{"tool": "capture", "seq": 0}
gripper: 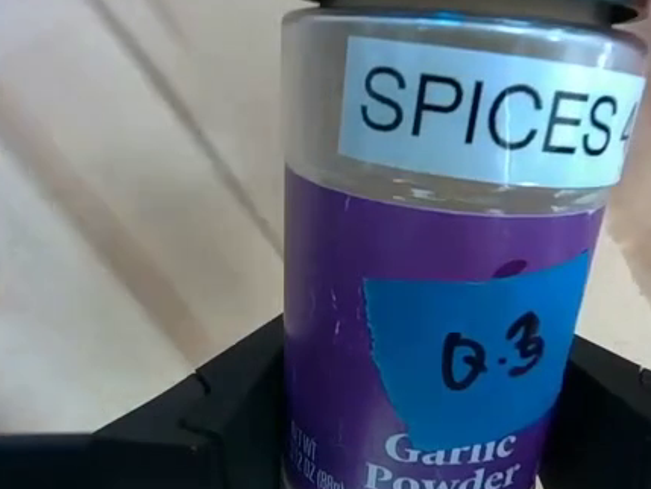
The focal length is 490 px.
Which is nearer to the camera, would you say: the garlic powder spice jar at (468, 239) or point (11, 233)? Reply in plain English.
Of the garlic powder spice jar at (468, 239) and point (11, 233), nearest the camera position is the garlic powder spice jar at (468, 239).
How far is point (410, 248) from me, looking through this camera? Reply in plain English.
The distance between the lens and point (410, 248) is 5.3 cm.
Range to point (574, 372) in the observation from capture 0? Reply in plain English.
The distance from the camera to point (574, 372) in the observation from capture 0 is 7.3 cm.
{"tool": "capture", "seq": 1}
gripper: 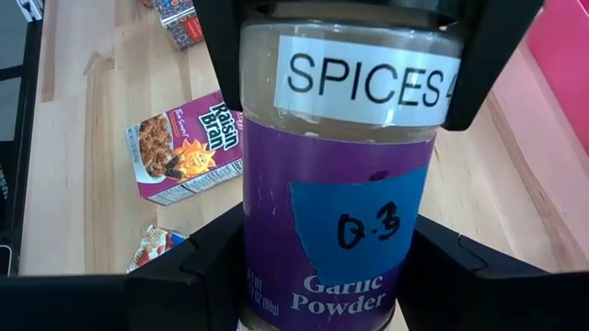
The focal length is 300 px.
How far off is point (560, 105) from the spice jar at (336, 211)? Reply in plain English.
The spice jar at (336, 211) and point (560, 105) are 34.7 cm apart.
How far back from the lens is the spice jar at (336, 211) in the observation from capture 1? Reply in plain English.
The spice jar at (336, 211) in the observation from capture 1 sits 5.8 cm from the camera.
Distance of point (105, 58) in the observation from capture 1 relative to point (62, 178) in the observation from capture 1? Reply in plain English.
Taking depth into account, point (62, 178) in the observation from capture 1 and point (105, 58) in the observation from capture 1 are 15.1 cm apart.
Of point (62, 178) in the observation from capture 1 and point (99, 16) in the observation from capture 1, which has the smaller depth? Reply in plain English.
Between point (62, 178) in the observation from capture 1 and point (99, 16) in the observation from capture 1, the one that comes first in depth is point (62, 178) in the observation from capture 1.
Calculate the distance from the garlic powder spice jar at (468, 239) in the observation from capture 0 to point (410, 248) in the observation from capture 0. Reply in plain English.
The straight-line distance between the garlic powder spice jar at (468, 239) in the observation from capture 0 and point (410, 248) in the observation from capture 0 is 0.6 cm.
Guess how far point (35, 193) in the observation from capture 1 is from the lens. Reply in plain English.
The camera sees point (35, 193) in the observation from capture 1 at a depth of 31.0 cm.
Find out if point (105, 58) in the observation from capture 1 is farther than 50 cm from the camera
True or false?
False.
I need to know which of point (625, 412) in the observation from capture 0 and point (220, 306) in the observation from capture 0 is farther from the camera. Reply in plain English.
Looking at point (625, 412) in the observation from capture 0 and point (220, 306) in the observation from capture 0, the one further back is point (220, 306) in the observation from capture 0.
